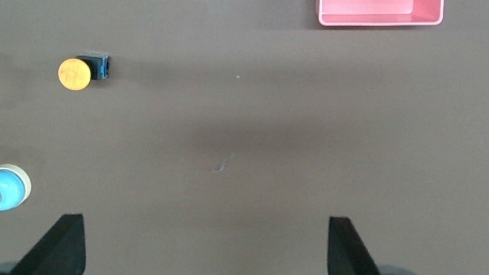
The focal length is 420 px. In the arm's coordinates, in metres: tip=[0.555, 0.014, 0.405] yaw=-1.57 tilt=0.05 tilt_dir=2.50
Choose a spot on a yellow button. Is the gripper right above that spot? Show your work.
Yellow button: at (80, 72)
Spot straight below the gripper: (236, 72)
Gap right in the picture ≈ -0.186 m
Gap up in the picture ≈ 0.013 m
Picture right, in the arm's axes = (cos(yaw), sin(yaw)) = (cos(-1.57), sin(-1.57)) = (0.001, -1.000)
Picture up, in the arm's axes = (-sin(yaw), cos(yaw)) = (1.000, 0.001)
Move = gap right × picture right + gap up × picture up = -0.186 × (0.001, -1.000) + 0.013 × (1.000, 0.001) = (0.013, 0.186) m
New position = tip + move = (0.555, 0.014) + (0.013, 0.186) = (0.568, 0.200) m
Distance to move = √(0.013² + 0.186²) = 0.186 m
Lined up (within 0.02 m)? 0.186 ≥ 0.02, so no
